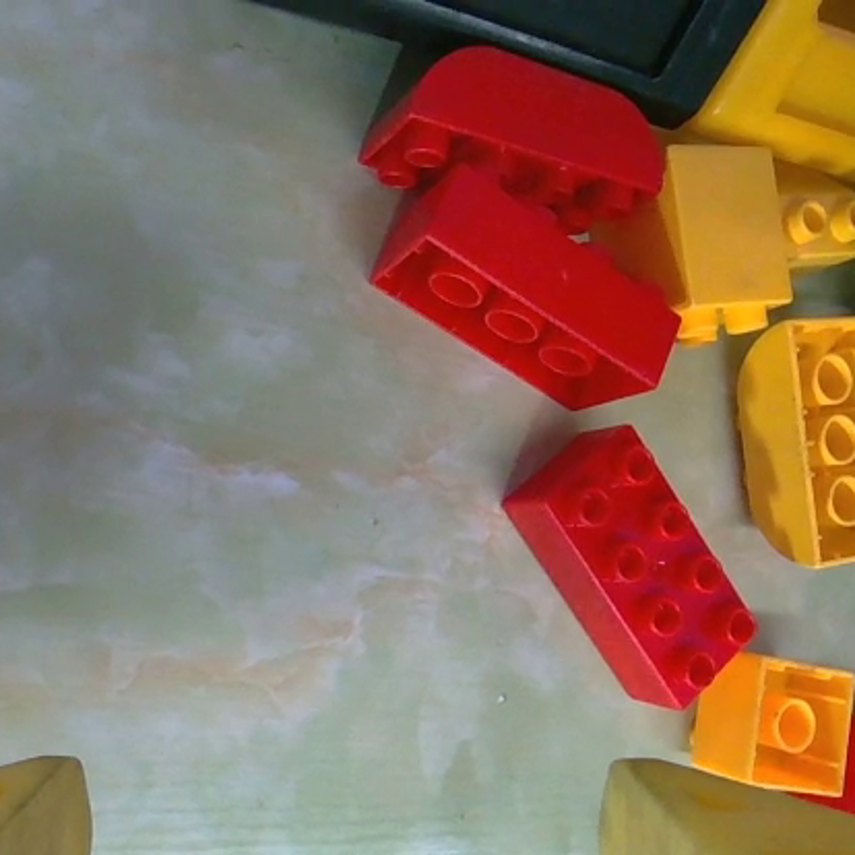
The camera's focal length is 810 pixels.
Operator: If you crop this photo a little at a time from the bottom edge, which of the yellow-orange lego @ <818, 463> or the small red lego @ <562, 139> gets cut off first?
Robot: The yellow-orange lego
Operator: Hooking the yellow-orange lego @ <818, 463> and towing it rightward across the picture would take it which way, toward the centre or away from the centre?
Robot: Away from the centre
Operator: A vertical partition drawn in the image halfway between the small red lego @ <562, 139> and the yellow-orange lego @ <818, 463> splits the picture in two. Which part holds the yellow-orange lego @ <818, 463>: right or left?
Robot: Right
Operator: If the right half of the photo were blacked out, could you still see the small red lego @ <562, 139>?
Robot: No
Operator: If fog creeps into the image from the bottom edge, which of the long red lego @ <604, 521> or the small red lego @ <562, 139> is swallowed first?
Robot: The long red lego
